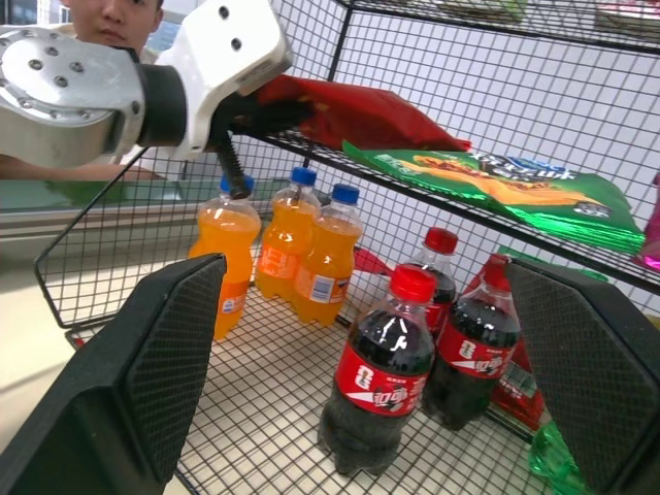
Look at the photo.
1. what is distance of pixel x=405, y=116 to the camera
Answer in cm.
28.2
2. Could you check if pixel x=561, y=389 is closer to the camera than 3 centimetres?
No
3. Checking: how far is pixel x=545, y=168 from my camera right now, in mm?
315
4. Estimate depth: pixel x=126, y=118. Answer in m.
0.199
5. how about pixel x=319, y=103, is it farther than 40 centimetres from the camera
No
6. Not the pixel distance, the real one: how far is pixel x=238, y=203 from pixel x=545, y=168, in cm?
25.4
